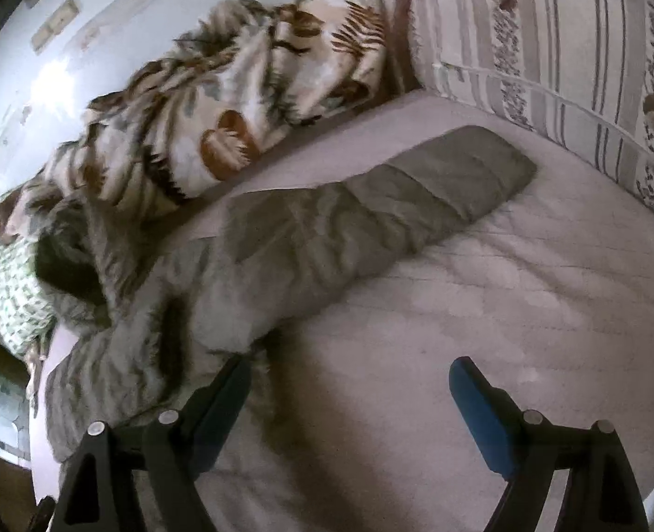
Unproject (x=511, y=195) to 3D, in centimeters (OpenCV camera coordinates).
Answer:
(19.1, -7.6, 24.9)

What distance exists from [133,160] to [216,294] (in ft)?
1.116

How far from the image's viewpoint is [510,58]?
0.262 metres

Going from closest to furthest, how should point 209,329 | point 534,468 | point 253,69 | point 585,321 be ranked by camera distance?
point 534,468
point 585,321
point 209,329
point 253,69

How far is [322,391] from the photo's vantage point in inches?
8.09

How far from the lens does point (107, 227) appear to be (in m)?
0.365

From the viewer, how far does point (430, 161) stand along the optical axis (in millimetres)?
306

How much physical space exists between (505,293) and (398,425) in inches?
5.10

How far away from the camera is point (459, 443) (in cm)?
14.6

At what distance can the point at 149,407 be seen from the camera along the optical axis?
0.723 ft

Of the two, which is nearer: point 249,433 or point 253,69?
point 249,433

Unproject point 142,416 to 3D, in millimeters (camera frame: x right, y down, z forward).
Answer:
(-193, 149, 218)

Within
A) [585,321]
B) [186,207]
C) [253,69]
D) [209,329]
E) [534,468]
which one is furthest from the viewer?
[186,207]

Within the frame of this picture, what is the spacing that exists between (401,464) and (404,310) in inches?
4.67

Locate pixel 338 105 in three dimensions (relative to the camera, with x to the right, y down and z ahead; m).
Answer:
(0.015, -0.271, 0.429)

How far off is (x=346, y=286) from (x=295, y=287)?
4.6 cm

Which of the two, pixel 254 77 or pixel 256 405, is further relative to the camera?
pixel 254 77

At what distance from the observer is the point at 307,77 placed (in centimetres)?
38.7

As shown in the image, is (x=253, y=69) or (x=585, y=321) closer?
(x=585, y=321)

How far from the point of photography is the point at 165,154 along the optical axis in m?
0.393

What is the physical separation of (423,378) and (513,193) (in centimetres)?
21.4

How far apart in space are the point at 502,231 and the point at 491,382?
141 mm

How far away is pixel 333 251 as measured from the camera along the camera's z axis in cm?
24.1
